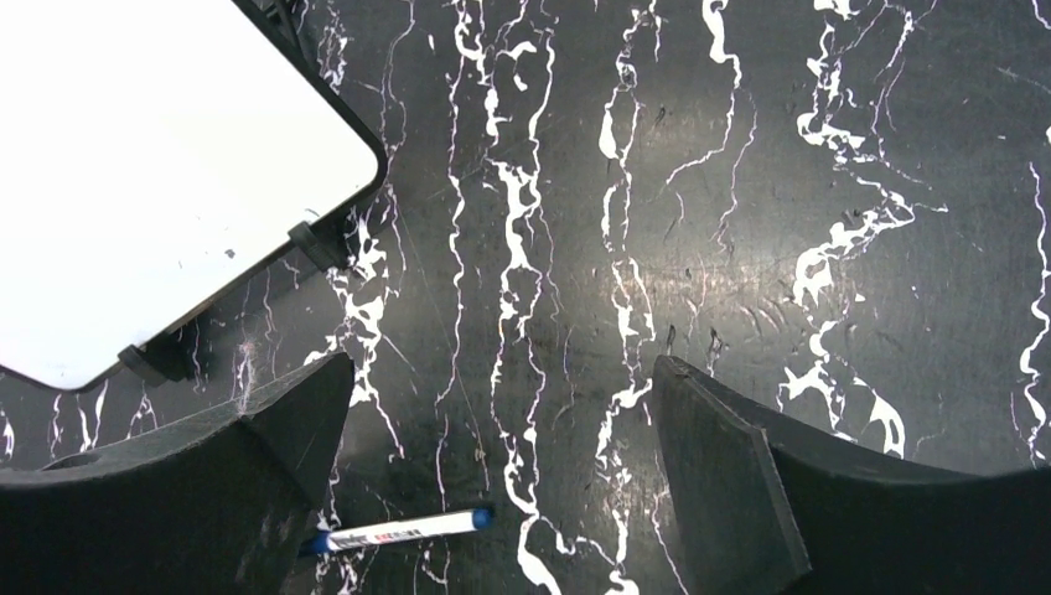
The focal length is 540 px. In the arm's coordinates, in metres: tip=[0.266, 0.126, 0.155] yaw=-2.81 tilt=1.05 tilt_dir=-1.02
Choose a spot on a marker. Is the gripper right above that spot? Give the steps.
Marker: pixel (397, 531)
Going straight down, the gripper lands at: (602, 370)
Error right in the picture: about -0.115 m
Error up in the picture: about -0.087 m
Picture right, in the arm's axes = (cos(yaw), sin(yaw)) = (cos(-2.81), sin(-2.81)) = (-0.946, -0.326)
Picture up, in the arm's axes = (-sin(yaw), cos(yaw)) = (0.326, -0.946)
Move = error right * picture right + error up * picture up = -0.115 * (-0.946, -0.326) + (-0.087) * (0.326, -0.946) = (0.080, 0.120) m
New position = tip + move = (0.266, 0.126) + (0.080, 0.120) = (0.346, 0.246) m
Length of the move = sqrt(0.080^2 + 0.120^2) = 0.144 m
Lined up (within 0.02 m)? 0.144 >= 0.02, so no
